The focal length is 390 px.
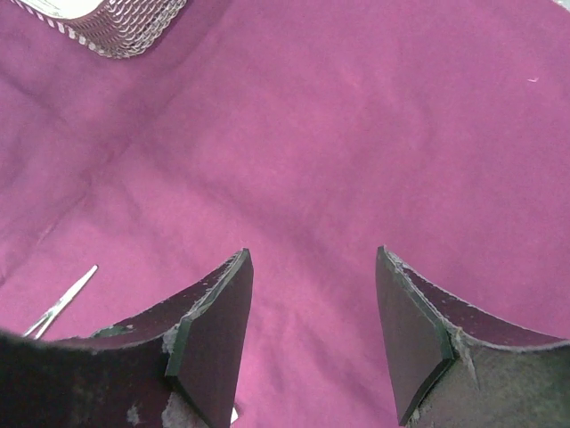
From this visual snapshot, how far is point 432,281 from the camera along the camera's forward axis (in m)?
0.248

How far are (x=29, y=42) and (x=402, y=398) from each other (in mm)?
366

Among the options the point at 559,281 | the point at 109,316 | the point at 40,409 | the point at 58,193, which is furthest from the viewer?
the point at 58,193

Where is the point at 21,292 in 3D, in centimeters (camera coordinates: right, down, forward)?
(-18.2, 5.5, 28.1)

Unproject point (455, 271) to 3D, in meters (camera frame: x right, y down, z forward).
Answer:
(0.114, 0.038, 0.247)

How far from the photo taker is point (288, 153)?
27.6 centimetres

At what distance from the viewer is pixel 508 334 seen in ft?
0.217

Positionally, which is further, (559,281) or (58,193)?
(58,193)

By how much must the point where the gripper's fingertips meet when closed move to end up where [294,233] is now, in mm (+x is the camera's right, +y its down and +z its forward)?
(-4, -4, 116)

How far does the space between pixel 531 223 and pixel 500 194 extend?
2.7 cm

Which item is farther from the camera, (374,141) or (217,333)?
(374,141)

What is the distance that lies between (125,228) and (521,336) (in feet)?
0.870

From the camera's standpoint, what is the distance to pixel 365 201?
0.263 meters

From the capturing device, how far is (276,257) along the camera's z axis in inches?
10.38

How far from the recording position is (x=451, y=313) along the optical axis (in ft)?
0.269

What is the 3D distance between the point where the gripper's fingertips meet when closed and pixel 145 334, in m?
0.084

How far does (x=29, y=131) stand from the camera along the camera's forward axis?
0.304 meters

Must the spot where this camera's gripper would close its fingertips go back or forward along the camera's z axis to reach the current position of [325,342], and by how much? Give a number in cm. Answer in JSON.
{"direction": "forward", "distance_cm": 10.0}

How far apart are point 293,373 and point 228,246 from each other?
9.4cm

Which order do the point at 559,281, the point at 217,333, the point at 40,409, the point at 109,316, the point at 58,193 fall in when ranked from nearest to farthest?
the point at 40,409
the point at 217,333
the point at 559,281
the point at 109,316
the point at 58,193

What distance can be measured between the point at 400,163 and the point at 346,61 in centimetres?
8.8

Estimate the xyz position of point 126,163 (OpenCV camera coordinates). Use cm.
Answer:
(-11.4, -3.7, 28.9)

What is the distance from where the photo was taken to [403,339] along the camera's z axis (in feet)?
0.332

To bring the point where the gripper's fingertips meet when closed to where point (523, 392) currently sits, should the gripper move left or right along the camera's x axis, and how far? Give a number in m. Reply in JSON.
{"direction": "right", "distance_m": 0.020}

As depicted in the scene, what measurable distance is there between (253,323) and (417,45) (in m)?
0.232

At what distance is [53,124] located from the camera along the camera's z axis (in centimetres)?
30.2

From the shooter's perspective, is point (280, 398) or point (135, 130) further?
point (135, 130)
